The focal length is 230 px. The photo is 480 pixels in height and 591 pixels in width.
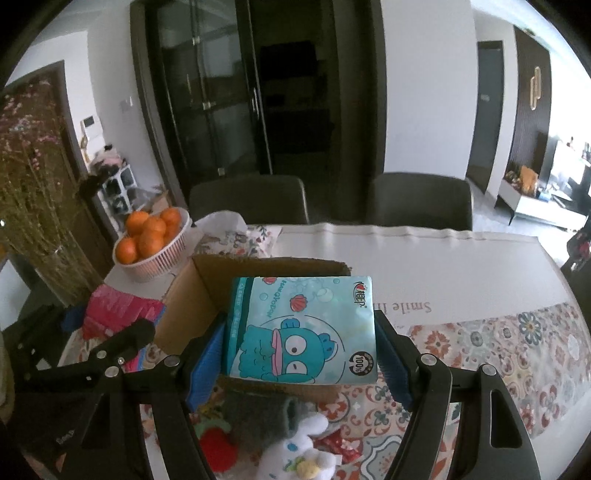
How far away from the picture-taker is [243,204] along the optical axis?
0.620 metres

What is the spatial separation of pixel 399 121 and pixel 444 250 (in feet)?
3.067

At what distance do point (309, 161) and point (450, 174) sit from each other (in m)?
0.981

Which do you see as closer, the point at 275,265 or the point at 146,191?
the point at 275,265

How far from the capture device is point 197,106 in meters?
1.183

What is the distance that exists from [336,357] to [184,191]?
192.0 cm

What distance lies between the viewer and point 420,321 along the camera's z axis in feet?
1.186

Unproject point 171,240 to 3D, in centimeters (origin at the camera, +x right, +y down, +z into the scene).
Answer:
(-31.9, -3.3, 50.5)

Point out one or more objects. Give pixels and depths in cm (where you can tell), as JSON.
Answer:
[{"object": "blue cartoon tissue pack", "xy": [303, 329], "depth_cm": 9.5}, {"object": "patterned runner", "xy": [517, 351]}, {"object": "box", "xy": [185, 310], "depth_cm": 30.1}, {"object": "white plush toy", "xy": [299, 451]}]

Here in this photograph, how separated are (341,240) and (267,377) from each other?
1.582 ft

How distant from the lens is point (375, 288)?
1.410 feet

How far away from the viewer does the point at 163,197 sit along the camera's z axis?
4.894ft

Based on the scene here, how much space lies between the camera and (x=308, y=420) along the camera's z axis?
0.227 metres

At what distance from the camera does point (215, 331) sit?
0.308 feet

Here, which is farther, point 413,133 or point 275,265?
point 413,133

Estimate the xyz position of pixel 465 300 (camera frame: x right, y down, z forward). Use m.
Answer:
(0.346, 0.097, 0.374)

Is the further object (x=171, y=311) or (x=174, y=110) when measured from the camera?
(x=174, y=110)

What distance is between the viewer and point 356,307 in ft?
0.322
